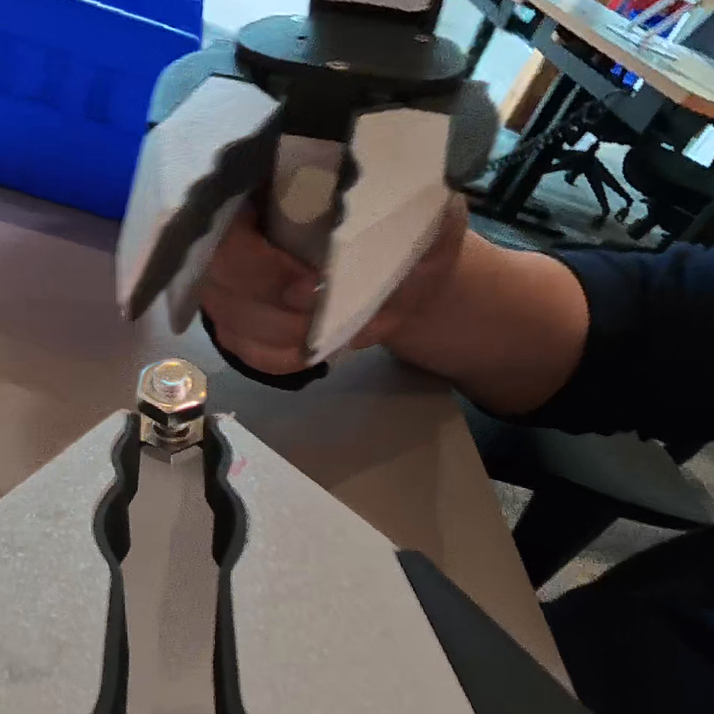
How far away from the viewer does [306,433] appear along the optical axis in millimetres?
311

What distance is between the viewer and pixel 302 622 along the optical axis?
0.080 m

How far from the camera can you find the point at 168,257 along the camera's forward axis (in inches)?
6.14

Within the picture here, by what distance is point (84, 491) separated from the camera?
9.6 centimetres

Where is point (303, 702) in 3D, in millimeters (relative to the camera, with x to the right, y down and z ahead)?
(-6, 37, 69)

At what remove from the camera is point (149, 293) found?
15.0cm

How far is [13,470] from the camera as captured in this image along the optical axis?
8.59 inches

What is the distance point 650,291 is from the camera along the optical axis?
1.491ft

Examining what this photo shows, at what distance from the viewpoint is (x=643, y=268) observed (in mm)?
465

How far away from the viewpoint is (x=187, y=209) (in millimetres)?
162
